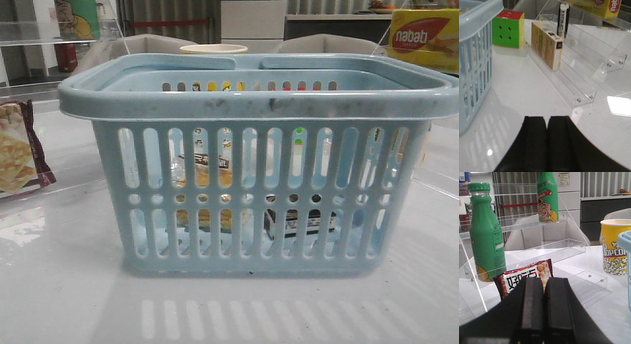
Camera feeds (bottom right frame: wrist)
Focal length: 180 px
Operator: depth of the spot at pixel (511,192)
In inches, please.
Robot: The camera is 19.8 in from the spot at pixel (511,192).
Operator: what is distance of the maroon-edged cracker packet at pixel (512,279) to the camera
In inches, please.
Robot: About 14.2 in.
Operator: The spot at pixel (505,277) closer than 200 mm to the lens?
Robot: no
